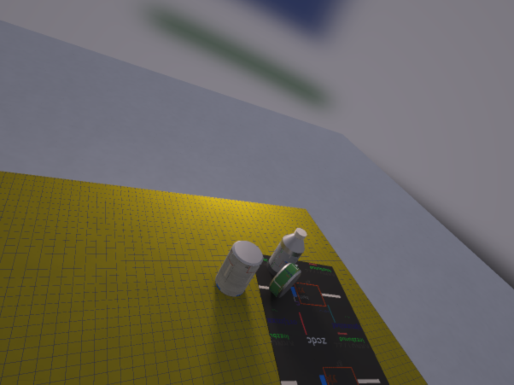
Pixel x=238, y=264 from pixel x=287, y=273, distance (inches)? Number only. 5.2
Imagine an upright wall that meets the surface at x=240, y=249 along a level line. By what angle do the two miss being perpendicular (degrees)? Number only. 1
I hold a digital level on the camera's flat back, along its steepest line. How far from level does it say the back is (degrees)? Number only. 61
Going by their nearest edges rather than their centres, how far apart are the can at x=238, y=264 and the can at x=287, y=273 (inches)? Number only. 1.9
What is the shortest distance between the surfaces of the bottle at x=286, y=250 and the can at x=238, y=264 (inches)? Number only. 3.7
